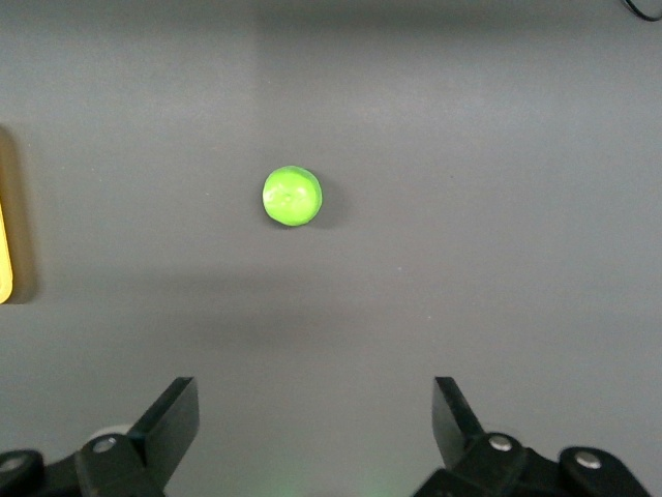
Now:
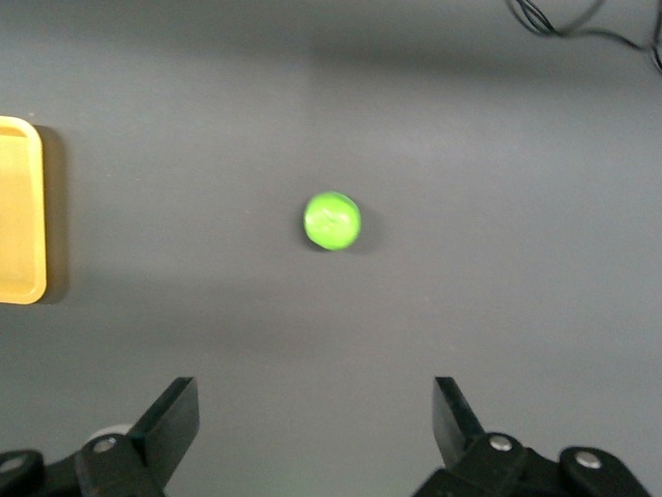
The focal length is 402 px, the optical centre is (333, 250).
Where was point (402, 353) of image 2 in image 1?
[379, 327]
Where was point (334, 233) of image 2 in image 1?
[292, 208]
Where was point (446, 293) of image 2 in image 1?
[419, 262]
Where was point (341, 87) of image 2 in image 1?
[290, 55]
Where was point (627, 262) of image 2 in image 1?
[606, 215]
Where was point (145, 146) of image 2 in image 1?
[96, 135]
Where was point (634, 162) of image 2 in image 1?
[607, 108]
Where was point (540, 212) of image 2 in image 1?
[510, 170]
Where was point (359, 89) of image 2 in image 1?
[309, 55]
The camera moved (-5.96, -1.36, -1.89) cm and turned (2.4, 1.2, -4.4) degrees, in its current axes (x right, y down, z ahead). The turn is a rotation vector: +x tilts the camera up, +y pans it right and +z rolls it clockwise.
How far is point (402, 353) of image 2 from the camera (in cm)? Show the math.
Same point in image 1: (379, 327)
Lens distortion: small
Corrected for the turn = (379, 327) rotated by (-2.4, -1.2, 4.4) degrees = (364, 347)
Disparity in x = 364 − 402 = -38 px
Pixels from centre = 364 − 333 = 31 px
Depth = (focal length × move right − pixels from centre × move ahead) ÷ disparity = (402 × (-5.96) − 31 × (-1.89)) ÷ (-38) = (-2395.92 − (-58.59)) ÷ (-38) = -2337.33 ÷ (-38) = 61.5 cm
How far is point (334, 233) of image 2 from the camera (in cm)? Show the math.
Same point in image 1: (292, 208)
Lens distortion: small
Corrected for the turn = (292, 208) rotated by (-2.4, -1.2, 4.4) degrees = (286, 222)
Disparity in x = 286 − 334 = -48 px
Pixels from centre = 286 − 333 = -47 px
Depth = (focal length × move right − pixels from centre × move ahead) ÷ disparity = (402 × (-5.96) − (-47) × (-1.89)) ÷ (-48) = (-2395.92 − 88.83) ÷ (-48) = -2484.75 ÷ (-48) = 51.8 cm
